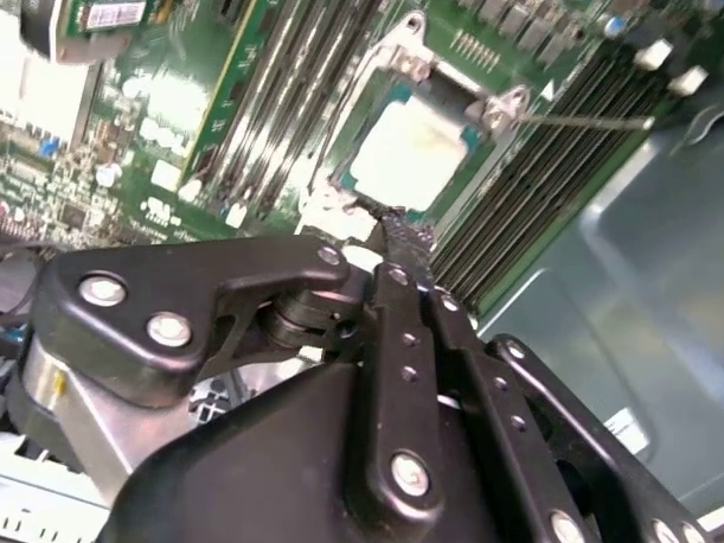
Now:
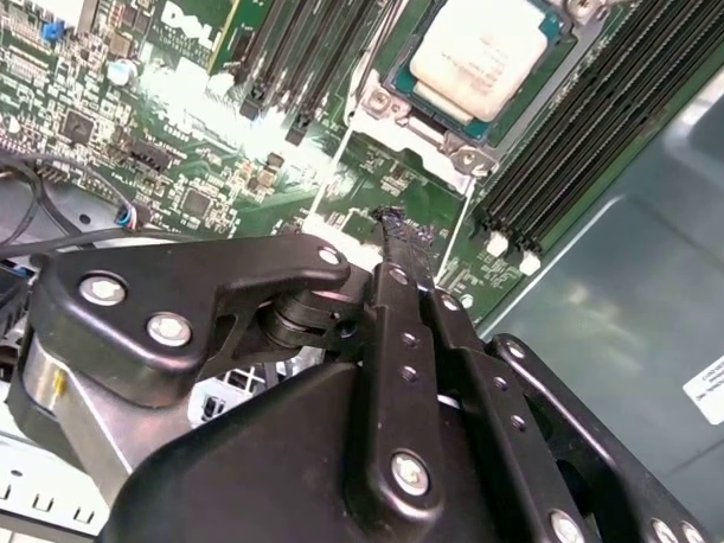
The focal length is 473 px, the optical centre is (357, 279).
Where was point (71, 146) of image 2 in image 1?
[68, 230]
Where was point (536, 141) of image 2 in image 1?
[467, 224]
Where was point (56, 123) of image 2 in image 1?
[54, 213]
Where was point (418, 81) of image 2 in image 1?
[358, 181]
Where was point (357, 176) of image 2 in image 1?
hidden
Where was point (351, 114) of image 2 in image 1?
[304, 204]
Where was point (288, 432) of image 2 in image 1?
on the gripper
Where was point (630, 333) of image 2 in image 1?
hidden
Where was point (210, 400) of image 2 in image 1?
hidden
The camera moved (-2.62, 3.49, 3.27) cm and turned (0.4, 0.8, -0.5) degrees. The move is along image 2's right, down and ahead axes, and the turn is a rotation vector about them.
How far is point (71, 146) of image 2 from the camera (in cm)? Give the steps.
In image 1: (68, 230)
Lens distortion: small
Without the rotation = (68, 230) rotated by (-0.4, -0.8, 0.5) degrees = (59, 230)
Disparity in y = 230 - 146 = 84 px
Pixels from centre = 230 - 279 = -49 px
Depth = (focal length · move down - pixels from centre · move ahead) / disparity = (473 · 3.49 - (-49) · 3.27) / 84 = (1650.77 - (-160.23)) / 84 = 1811 / 84 = 21.6 cm
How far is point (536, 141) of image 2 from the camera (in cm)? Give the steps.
In image 1: (467, 224)
Lens distortion: small
Without the rotation = (467, 224) rotated by (-0.4, -0.8, 0.5) degrees = (460, 228)
Disparity in y = 228 - 141 = 87 px
Pixels from centre = 228 - 279 = -51 px
Depth = (focal length · move down - pixels from centre · move ahead) / disparity = (473 · 3.49 - (-51) · 3.27) / 87 = (1650.77 - (-166.77)) / 87 = 1817.54 / 87 = 20.9 cm
